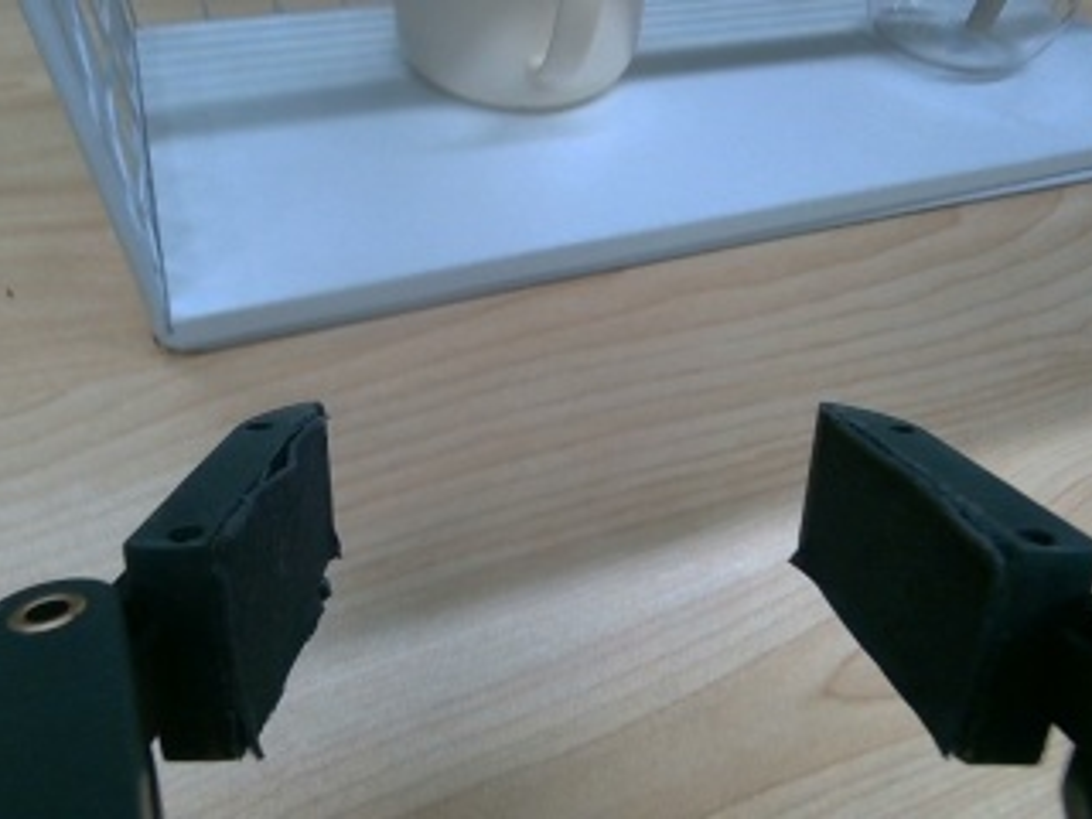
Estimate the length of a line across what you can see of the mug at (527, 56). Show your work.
Real span ≈ 7.4 cm
Endpoints: (407, 56), (633, 56)
Span in the image = 633 − 407 = 226 px
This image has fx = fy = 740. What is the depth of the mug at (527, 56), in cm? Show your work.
Distance = focal length × real span / span in the image = 740 × 7.4 / 226 = 24.2 cm
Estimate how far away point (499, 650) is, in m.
0.153
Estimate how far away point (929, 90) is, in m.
0.277
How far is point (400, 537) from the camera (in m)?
0.167
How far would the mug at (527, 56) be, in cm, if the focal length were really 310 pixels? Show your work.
Distance = focal length × real span / span in the image = 310 × 7.4 / 226 = 10.2 cm
